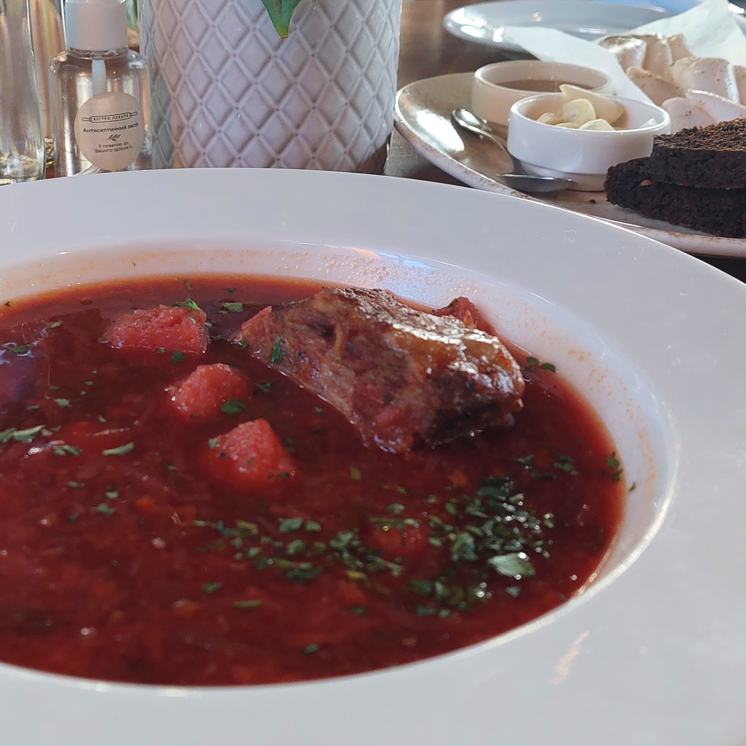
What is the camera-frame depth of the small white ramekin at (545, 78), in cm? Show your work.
Edge pixels: (470, 110), (599, 70)
Physical span across the view ≈ 6.3 cm
Span in the image = √((599 - 470)² + (110 - 70)²) = 135 px
Focal length ≈ 1160 px
Distance = focal length × physical span / span in the image = 1160 × 6.3 / 135 = 54.1 cm
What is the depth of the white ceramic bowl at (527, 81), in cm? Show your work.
Edge pixels: (470, 111), (608, 76)
Physical span across the view ≈ 6.6 cm
Span in the image = √((608 - 470)² + (111 - 76)²) = 142 px
Distance = focal length × physical span / span in the image = 1160 × 6.6 / 142 = 53.9 cm
